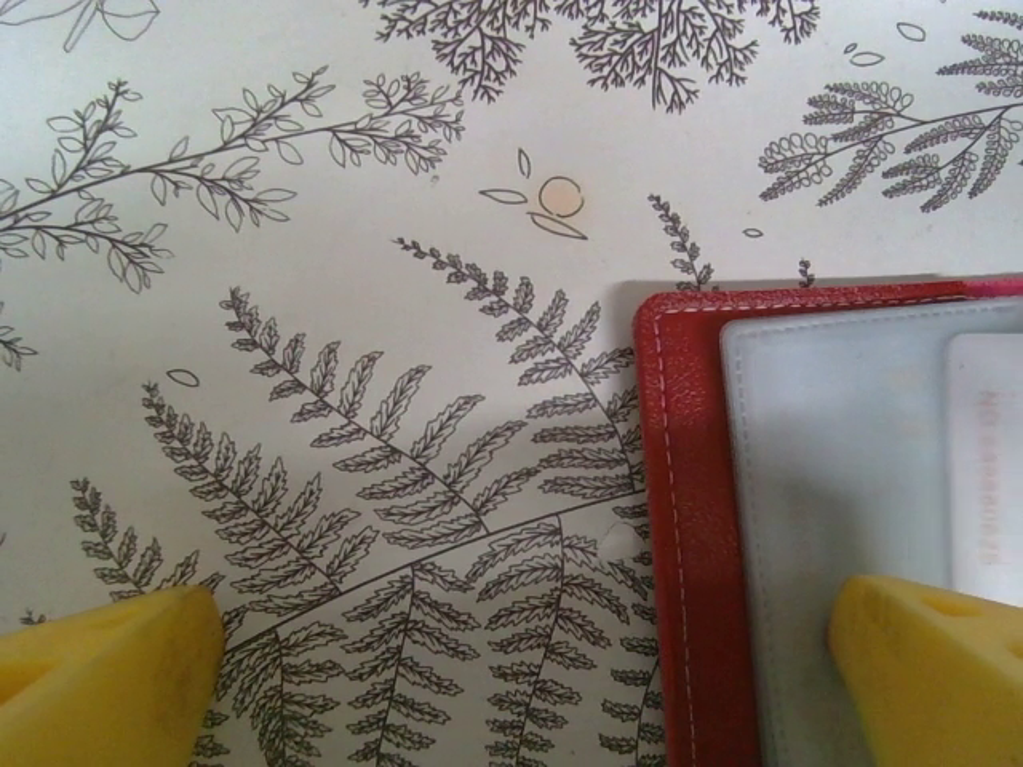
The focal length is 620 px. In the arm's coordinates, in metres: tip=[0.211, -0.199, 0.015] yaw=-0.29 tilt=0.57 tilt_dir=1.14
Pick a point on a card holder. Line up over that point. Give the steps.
Card holder: at (836, 395)
Spot straight below the gripper: (525, 604)
Offset right in the image ≈ 0.048 m
Offset up in the image ≈ 0.032 m
Image right, in the arm's axes = (cos(yaw), sin(yaw)) = (cos(-0.29), sin(-0.29)) = (0.958, -0.286)
Image up, in the arm's axes = (-sin(yaw), cos(yaw)) = (0.286, 0.958)
Move = offset right · image right + offset up · image up = 0.048 · (0.958, -0.286) + 0.032 · (0.286, 0.958) = (0.055, 0.017) m
Target = tip + move = (0.211, -0.199) + (0.055, 0.017) = (0.266, -0.182) m
Length of the move = √(0.055² + 0.017²) = 0.058 m
Lined up before moving (within 0.02 m)? 0.058 ≥ 0.02, so no
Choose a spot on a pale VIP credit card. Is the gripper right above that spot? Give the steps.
Pale VIP credit card: at (985, 360)
Spot straight below the gripper: (525, 604)
Offset right in the image ≈ 0.072 m
Offset up in the image ≈ 0.037 m
Image right, in the arm's axes = (cos(yaw), sin(yaw)) = (cos(-0.29), sin(-0.29)) = (0.958, -0.286)
Image up, in the arm's axes = (-sin(yaw), cos(yaw)) = (0.286, 0.958)
Move = offset right · image right + offset up · image up = 0.072 · (0.958, -0.286) + 0.037 · (0.286, 0.958) = (0.080, 0.015) m
Target = tip + move = (0.211, -0.199) + (0.080, 0.015) = (0.291, -0.184) m
Length of the move = √(0.080² + 0.015²) = 0.081 m
Lined up (within 0.02 m)? 0.081 ≥ 0.02, so no
